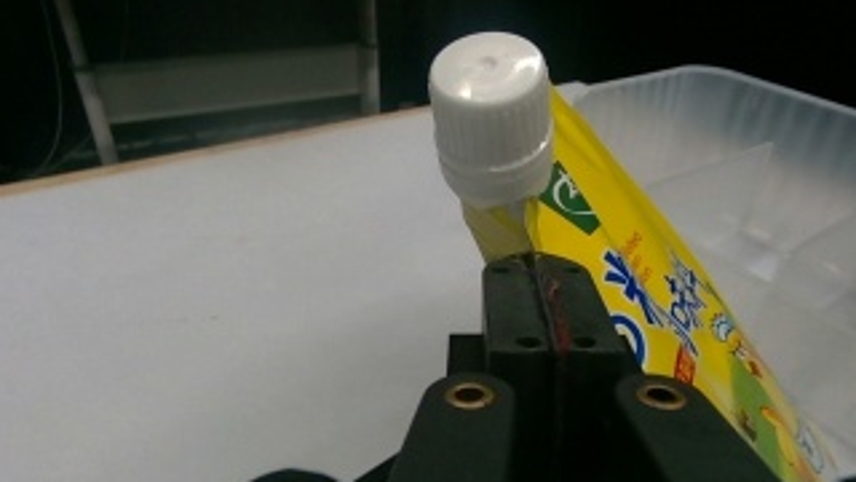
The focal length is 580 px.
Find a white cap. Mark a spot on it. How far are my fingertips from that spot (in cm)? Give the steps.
Where the fingertips would meet: pixel (523, 309), depth ≈ 11.4 cm
White cap: pixel (488, 70), depth ≈ 8.8 cm
Ahead = object depth − fingertip depth = 8.8 − 11.4 = -2.6 cm
Right of the fingertips ≈ -0.7 cm
Down from the fingertips ≈ -3.8 cm
Total distance = √(ahead² + right² + down²) = √((-2.6)² + (-0.7)² + (-3.8)²) = 4.7 cm
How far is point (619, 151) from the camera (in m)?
0.362
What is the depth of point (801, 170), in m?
0.344
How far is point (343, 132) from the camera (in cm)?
47.6
